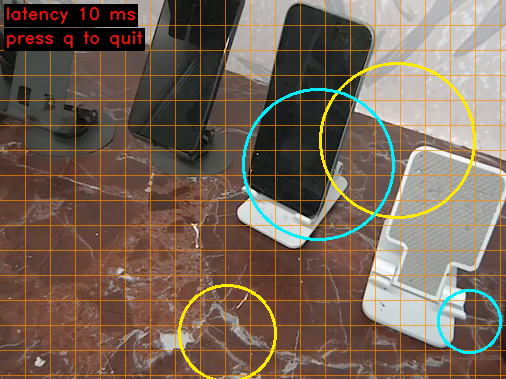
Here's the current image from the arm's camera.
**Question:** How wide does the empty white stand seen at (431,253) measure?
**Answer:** 2.7 inches

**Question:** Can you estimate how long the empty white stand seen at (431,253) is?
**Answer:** 4.8 inches

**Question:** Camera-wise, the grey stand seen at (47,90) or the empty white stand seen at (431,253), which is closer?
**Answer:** the empty white stand

